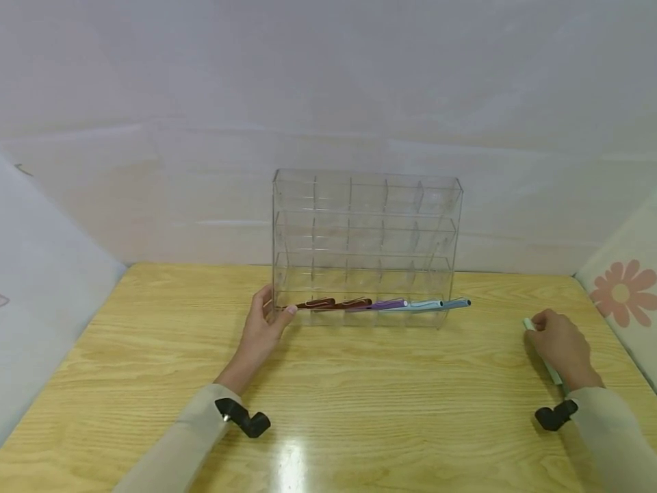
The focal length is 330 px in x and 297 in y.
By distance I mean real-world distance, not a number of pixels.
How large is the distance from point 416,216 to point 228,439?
19.23 inches

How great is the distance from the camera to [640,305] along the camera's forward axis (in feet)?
1.793

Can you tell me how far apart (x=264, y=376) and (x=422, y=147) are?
0.481 metres

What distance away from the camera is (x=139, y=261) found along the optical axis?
2.312 ft

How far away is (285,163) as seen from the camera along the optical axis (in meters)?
0.529

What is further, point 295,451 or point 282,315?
point 282,315

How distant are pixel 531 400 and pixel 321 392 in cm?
34.3

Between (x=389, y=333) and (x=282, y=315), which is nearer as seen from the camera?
(x=282, y=315)

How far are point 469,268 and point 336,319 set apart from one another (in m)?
0.322

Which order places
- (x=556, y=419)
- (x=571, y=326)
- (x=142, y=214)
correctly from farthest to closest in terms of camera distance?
1. (x=142, y=214)
2. (x=571, y=326)
3. (x=556, y=419)

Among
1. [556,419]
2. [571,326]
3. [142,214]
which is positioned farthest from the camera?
[142,214]

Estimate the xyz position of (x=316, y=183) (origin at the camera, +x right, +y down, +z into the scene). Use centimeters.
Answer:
(-2.0, -11.6, 54.5)

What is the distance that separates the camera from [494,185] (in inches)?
21.60

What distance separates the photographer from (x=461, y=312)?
2.037ft

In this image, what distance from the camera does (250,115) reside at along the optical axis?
0.479m

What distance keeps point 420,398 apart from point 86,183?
2.057 ft

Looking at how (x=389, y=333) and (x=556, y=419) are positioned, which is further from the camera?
(x=389, y=333)

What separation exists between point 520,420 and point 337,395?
28.7 centimetres

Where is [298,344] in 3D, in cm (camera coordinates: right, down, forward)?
(-5.2, 18.9, 57.7)

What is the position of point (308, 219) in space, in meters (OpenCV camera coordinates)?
(-0.035, -0.055, 0.608)

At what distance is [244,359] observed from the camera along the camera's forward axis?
486mm

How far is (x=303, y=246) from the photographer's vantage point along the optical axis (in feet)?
2.146

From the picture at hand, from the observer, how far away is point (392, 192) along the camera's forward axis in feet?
1.815
